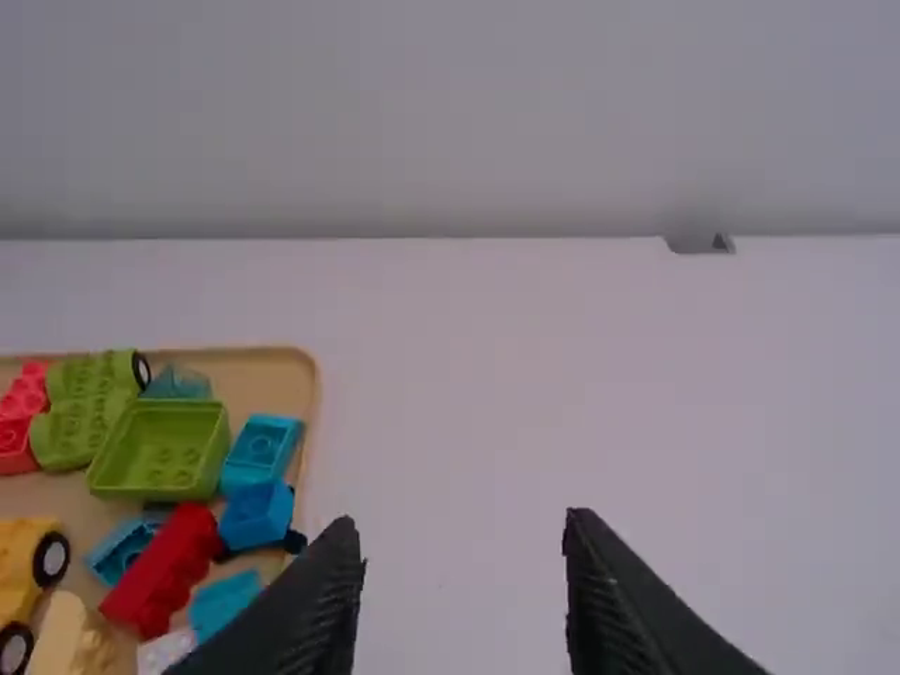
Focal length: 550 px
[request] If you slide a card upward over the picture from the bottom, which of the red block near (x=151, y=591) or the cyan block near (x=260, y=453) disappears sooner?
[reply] the red block
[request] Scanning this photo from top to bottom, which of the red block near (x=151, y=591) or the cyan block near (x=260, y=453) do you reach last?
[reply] the red block
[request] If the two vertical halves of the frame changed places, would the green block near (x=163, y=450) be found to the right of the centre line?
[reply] yes
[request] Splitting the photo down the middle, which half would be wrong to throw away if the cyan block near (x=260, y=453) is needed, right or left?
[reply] left
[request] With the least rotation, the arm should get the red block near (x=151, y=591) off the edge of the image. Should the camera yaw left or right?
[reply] right
